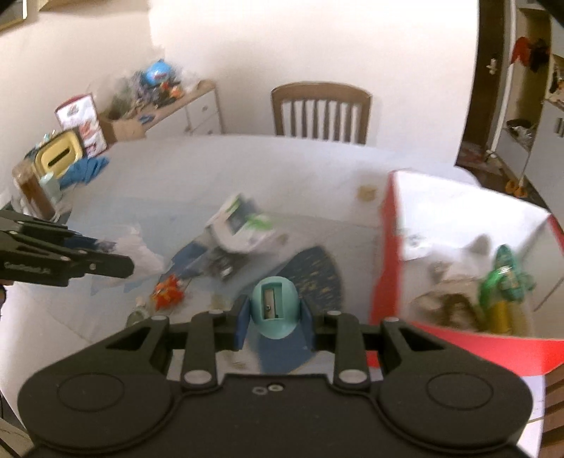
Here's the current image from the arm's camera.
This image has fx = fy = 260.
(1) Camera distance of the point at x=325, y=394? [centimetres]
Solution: about 5 centimetres
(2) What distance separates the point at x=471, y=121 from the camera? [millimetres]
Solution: about 2061 millimetres
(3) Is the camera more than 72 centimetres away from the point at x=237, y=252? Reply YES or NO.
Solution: NO
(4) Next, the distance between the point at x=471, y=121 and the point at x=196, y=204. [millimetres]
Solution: about 3035 millimetres
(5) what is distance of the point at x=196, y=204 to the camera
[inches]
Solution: about 18 inches
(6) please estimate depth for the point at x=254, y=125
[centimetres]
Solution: about 130 centimetres
